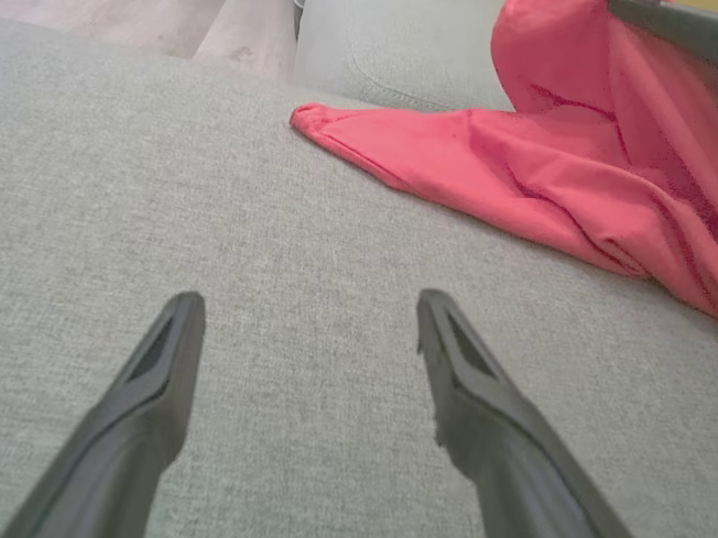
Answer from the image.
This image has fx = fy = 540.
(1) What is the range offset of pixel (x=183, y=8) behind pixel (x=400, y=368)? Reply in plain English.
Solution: Just about 143.1 cm.
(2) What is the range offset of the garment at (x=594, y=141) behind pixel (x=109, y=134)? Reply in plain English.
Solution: Just about 8.9 cm.
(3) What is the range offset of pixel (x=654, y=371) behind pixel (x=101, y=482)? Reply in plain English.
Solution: Just about 16.7 cm.
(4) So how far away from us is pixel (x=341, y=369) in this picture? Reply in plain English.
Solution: The camera is 18.2 cm from pixel (x=341, y=369).
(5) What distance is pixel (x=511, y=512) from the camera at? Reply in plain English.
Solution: Depth: 7.3 cm.
